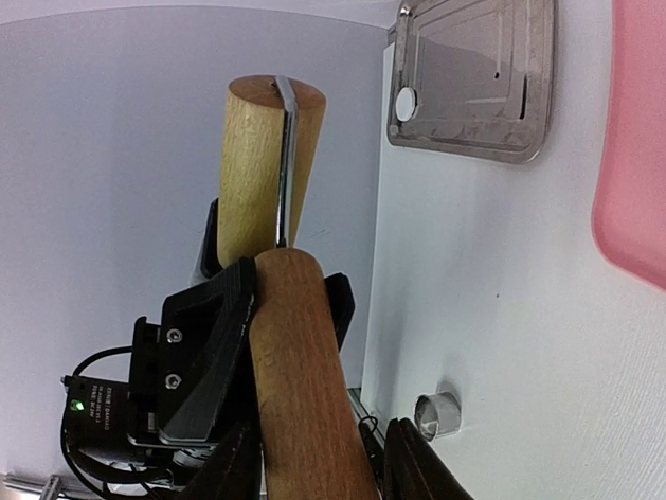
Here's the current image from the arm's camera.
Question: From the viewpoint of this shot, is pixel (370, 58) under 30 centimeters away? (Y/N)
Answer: N

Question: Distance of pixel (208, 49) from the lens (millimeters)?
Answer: Approximately 557 millimeters.

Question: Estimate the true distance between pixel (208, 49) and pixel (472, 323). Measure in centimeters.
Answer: It comes to 60.6 centimeters.

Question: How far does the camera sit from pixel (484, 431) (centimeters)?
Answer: Close to 34.8 centimeters.

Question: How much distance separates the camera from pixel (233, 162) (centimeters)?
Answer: Maybe 13.9 centimeters.

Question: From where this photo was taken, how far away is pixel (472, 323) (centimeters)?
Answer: About 38.7 centimeters.

